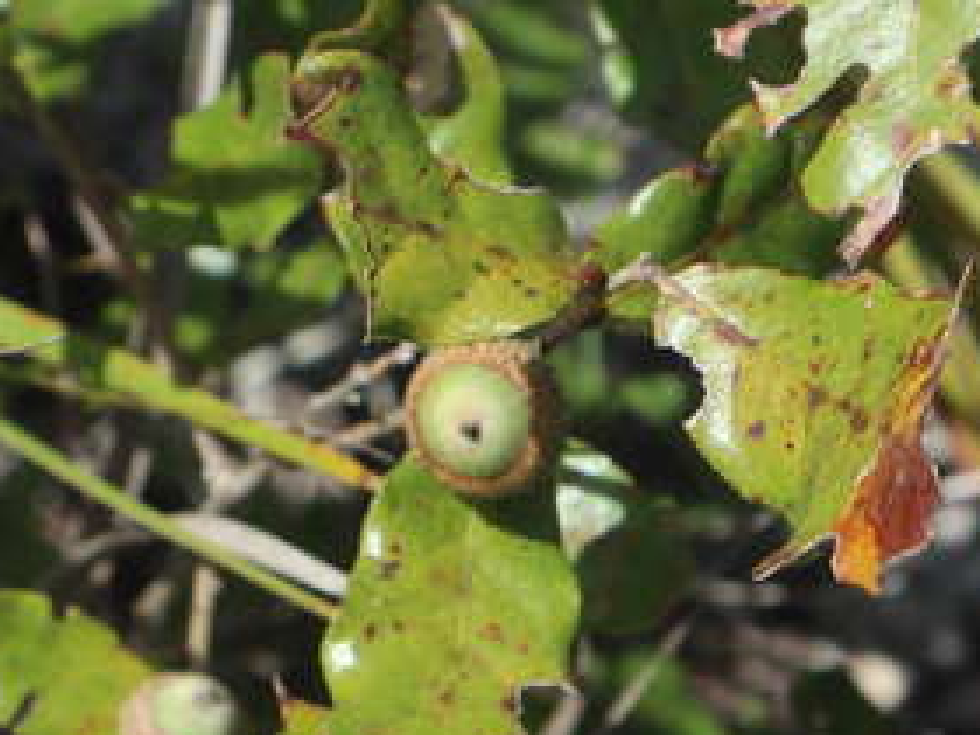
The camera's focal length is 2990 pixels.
Query: What does the acorn at [484, 418] measure across (centimeters)?
Result: approx. 1.4 centimeters
Query: Let me know whether the yellowing leaf at [817, 404] exceeds 1 centimeter in width. Yes or no?
Result: yes
